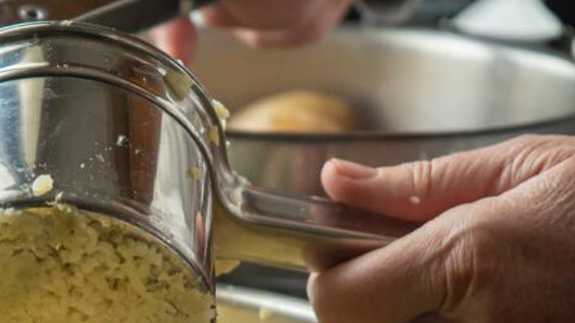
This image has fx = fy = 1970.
Question: How far away from the viewer does the ricer handle near [293, 228] sit? Answer in cm. Leave out the unit.
Answer: 50.3

